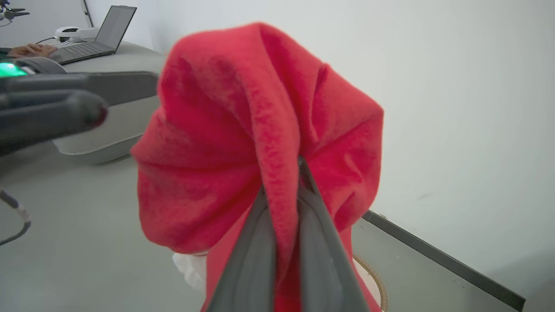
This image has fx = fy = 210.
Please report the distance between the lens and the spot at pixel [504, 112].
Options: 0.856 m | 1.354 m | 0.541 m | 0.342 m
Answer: 0.342 m
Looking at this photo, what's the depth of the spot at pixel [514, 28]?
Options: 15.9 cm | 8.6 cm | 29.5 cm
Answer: 29.5 cm
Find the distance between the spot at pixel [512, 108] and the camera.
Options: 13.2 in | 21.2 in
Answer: 13.2 in
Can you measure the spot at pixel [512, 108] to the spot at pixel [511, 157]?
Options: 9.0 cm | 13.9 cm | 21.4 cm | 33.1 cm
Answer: 9.0 cm
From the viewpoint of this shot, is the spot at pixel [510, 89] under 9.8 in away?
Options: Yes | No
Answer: No
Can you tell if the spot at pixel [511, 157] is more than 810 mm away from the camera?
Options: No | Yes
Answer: No
